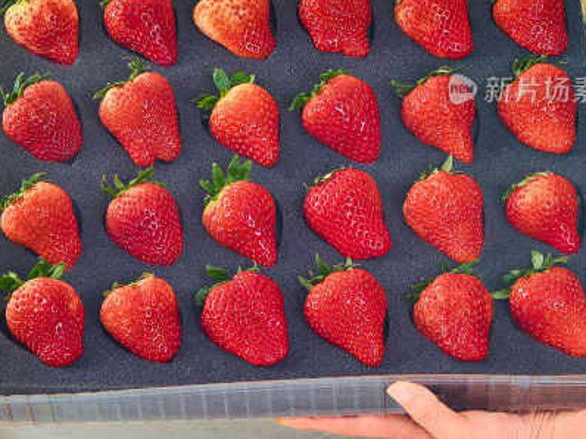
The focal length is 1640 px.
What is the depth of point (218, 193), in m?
0.859
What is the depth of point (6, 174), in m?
0.865
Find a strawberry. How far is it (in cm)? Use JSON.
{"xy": [240, 212], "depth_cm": 84.7}
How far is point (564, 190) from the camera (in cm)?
86.3
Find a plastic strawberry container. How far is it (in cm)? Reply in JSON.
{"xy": [299, 165], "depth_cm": 87.9}
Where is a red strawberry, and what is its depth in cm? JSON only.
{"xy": [44, 314], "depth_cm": 81.6}
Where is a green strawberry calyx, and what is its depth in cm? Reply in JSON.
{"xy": [530, 271], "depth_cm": 85.0}
